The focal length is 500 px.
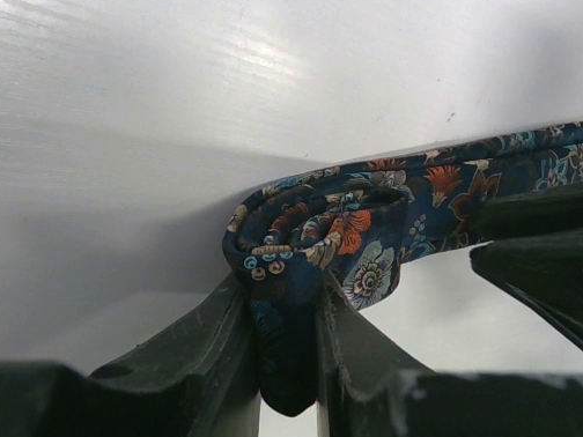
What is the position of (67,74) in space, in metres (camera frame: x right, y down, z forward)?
(-0.053, -0.034, 0.120)

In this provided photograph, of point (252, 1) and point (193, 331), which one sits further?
point (252, 1)

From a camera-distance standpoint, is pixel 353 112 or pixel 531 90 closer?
pixel 353 112

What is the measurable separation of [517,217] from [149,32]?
0.504ft

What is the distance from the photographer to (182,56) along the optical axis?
0.444 feet

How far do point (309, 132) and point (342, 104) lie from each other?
1.7 cm

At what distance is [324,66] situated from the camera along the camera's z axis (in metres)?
0.165

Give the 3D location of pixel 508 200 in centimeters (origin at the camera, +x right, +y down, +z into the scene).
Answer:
(8.7, -0.7, 19.9)

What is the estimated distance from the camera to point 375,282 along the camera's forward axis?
0.168m

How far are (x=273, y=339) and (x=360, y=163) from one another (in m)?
0.089

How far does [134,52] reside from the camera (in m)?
0.128

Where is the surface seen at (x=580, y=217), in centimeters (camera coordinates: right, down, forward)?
(11.3, 0.0, 19.3)

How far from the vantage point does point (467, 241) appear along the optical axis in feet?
0.721

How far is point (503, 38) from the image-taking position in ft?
0.723

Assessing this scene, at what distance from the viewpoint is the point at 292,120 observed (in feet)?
0.536

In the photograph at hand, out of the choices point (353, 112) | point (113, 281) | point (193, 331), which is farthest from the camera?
point (353, 112)

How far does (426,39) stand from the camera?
0.625 feet

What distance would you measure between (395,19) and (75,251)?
13.1 cm

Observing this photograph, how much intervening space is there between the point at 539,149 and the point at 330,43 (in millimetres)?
140

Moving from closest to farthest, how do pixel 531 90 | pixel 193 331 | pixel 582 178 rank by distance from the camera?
pixel 193 331 → pixel 531 90 → pixel 582 178

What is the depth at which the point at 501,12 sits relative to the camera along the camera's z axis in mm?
213
